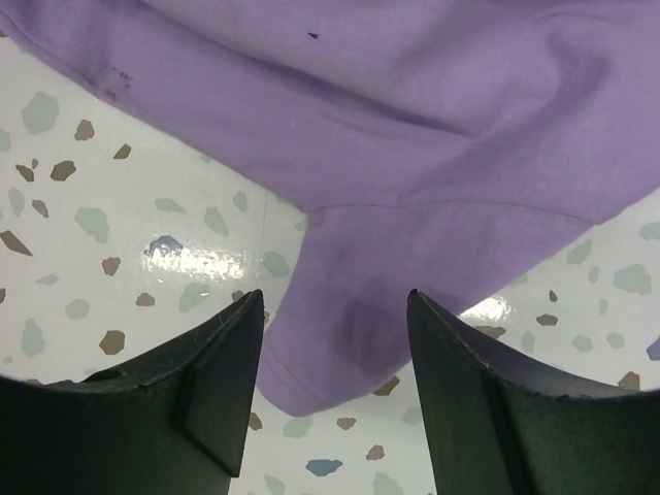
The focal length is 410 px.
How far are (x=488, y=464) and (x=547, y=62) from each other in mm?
161

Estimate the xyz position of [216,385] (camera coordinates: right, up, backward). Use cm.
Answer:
(-2.8, -3.0, -9.3)

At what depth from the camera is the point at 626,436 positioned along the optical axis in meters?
0.042

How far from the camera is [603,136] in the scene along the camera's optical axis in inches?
5.86

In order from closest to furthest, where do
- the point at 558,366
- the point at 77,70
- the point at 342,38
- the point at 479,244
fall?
the point at 342,38 → the point at 479,244 → the point at 77,70 → the point at 558,366

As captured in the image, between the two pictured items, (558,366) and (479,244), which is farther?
(558,366)

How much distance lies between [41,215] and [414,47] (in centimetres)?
19.3

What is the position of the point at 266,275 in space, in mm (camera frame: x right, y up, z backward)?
(-36, -11, -203)

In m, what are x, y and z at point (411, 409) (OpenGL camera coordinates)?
(0.039, -0.083, -0.214)

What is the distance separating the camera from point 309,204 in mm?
194

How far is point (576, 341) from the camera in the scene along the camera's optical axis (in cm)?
20.3

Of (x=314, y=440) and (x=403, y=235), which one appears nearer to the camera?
(x=403, y=235)

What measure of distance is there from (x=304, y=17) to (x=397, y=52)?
0.035 meters

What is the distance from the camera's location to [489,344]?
0.311 feet

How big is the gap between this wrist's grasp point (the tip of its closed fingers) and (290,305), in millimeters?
60

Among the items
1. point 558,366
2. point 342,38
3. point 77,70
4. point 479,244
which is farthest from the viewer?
point 558,366

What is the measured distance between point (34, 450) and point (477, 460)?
0.231ft

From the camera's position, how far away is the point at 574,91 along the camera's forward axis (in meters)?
0.160

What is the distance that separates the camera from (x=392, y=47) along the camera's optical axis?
0.143 metres

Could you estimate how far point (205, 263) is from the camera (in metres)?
0.203

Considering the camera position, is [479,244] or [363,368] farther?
[363,368]

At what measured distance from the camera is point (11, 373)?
0.719 ft

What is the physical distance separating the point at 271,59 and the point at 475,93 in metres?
0.083

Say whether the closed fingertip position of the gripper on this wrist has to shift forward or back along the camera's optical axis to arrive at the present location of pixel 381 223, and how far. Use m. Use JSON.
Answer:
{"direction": "forward", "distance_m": 0.041}

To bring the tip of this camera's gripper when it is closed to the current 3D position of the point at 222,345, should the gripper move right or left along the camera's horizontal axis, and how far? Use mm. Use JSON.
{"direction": "left", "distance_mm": 26}

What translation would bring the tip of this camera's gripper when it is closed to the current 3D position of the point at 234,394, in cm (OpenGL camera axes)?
(-2.6, -2.0, 4.1)
